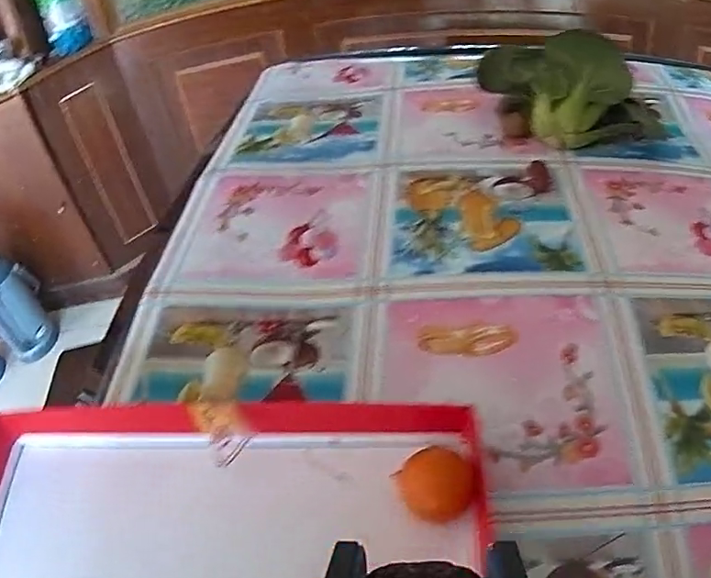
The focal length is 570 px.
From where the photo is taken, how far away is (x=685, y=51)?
3.787 ft

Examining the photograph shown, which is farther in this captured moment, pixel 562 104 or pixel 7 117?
pixel 7 117

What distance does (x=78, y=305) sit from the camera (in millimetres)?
1603

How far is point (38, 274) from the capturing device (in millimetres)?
1526

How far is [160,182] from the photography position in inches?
59.39

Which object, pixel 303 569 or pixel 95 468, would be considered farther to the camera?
pixel 95 468

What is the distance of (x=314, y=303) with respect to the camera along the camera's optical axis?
0.35 m

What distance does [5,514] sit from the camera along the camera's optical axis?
249mm

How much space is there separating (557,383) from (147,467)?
0.22 meters

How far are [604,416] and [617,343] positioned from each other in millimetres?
51

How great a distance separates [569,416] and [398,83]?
16.52 inches

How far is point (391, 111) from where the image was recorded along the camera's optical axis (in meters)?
0.53

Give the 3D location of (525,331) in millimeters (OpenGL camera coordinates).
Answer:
(96, -22, -309)

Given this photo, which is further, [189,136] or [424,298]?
[189,136]

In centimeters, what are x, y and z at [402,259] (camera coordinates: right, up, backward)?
(3.0, 2.0, -36.7)

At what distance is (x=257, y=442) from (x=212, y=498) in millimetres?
36

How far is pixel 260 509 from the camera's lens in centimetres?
24.3
